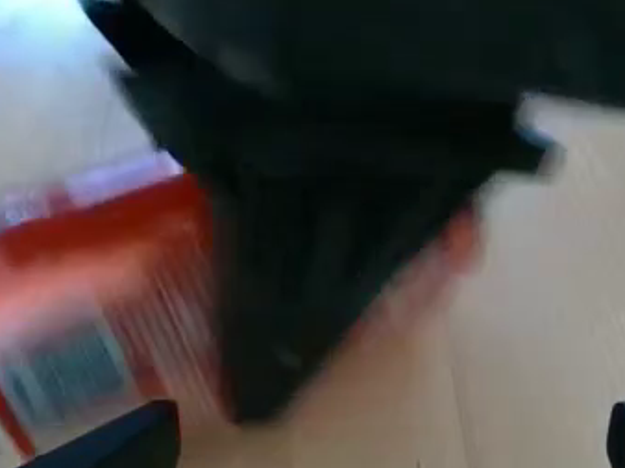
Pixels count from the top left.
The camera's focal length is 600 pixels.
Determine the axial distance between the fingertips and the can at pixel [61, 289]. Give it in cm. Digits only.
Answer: 2.7
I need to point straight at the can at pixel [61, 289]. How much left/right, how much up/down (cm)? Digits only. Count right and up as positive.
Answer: -7.0, 1.8
